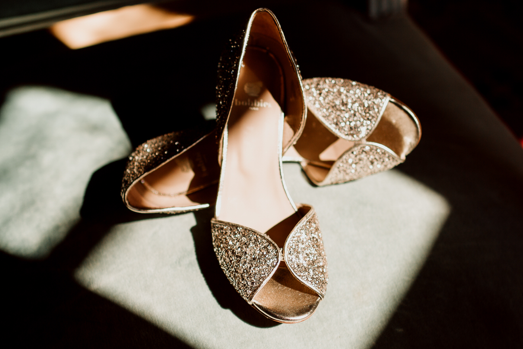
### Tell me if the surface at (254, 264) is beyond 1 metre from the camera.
No

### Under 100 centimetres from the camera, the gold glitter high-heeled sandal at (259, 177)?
Yes

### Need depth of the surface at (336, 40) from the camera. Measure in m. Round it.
0.61 metres

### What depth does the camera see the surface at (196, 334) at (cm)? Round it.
43 centimetres

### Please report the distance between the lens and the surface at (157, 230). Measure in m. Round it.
0.49 metres

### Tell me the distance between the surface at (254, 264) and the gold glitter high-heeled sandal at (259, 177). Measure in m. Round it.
0.08 metres

